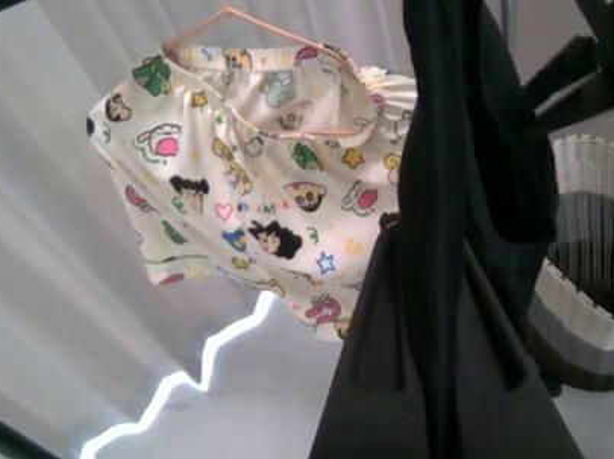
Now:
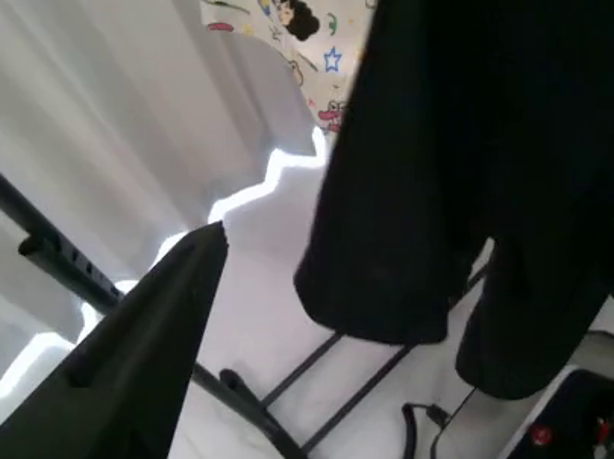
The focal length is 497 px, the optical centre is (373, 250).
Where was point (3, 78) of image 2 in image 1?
[14, 263]
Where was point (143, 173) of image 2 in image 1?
[146, 325]
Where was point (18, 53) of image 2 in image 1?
[29, 240]
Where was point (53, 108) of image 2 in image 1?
[60, 281]
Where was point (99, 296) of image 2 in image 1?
out of view
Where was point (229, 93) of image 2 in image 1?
hidden
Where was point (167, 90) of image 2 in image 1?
hidden
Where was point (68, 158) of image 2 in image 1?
[74, 323]
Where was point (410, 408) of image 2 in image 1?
out of view
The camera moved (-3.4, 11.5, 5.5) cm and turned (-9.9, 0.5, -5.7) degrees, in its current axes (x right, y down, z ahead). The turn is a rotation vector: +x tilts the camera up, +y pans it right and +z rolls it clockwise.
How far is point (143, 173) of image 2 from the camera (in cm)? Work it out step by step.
Match in image 1: (146, 325)
Lens distortion: small
Corrected for the turn = (146, 325) rotated by (9.9, -0.5, 5.7) degrees = (140, 216)
Disparity in y = 216 - 173 = 43 px
Pixels from centre = 216 - 250 = -34 px
Depth = (focal length · move down - pixels from centre · move ahead) / disparity = (497 · 11.5 - (-34) · 5.5) / 43 = (5715.5 - (-187)) / 43 = 5902.5 / 43 = 137.3 cm
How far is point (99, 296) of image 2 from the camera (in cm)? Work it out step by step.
Match in image 1: out of view, so can't triangulate
Depth by eye ≈ 50.9 cm
